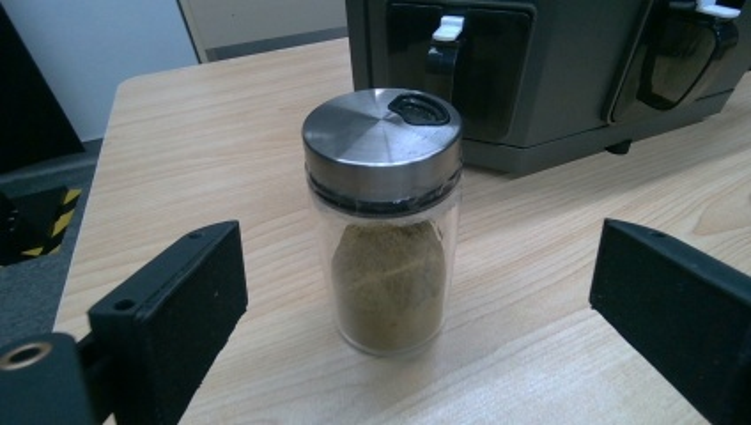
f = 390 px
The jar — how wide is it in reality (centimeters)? Just about 4.2 centimetres.
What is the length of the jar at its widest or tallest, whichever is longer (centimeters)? Maybe 9.9 centimetres.
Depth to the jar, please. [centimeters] 10.8 centimetres, roughly.
